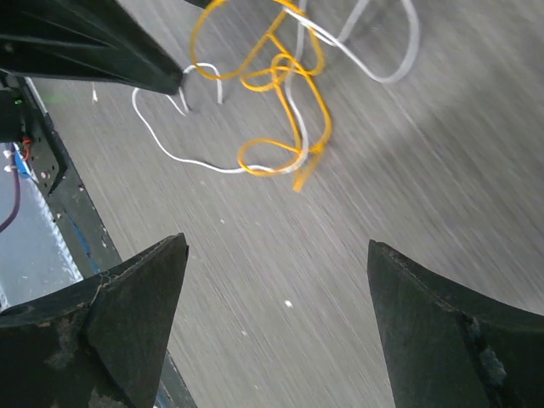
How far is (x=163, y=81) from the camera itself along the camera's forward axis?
0.599ft

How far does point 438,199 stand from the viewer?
185 mm

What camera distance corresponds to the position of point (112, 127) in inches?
14.14

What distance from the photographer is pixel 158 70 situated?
175mm

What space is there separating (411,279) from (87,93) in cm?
38.0

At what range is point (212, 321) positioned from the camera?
328mm

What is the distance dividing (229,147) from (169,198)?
91mm

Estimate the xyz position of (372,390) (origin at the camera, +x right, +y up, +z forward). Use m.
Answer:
(0.066, -0.122, 0.236)

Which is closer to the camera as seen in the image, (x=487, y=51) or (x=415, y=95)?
(x=487, y=51)

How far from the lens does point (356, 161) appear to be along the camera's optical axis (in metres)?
0.209

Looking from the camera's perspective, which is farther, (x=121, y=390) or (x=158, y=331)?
(x=158, y=331)

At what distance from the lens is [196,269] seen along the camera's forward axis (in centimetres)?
32.4

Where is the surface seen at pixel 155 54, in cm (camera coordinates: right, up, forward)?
(-5.3, 6.8, 16.9)

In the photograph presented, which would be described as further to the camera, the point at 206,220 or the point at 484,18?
the point at 206,220

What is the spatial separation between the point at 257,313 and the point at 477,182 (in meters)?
0.185

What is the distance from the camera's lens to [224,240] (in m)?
0.293

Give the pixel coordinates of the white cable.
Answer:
[202,164]

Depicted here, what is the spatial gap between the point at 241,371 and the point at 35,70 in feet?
0.871
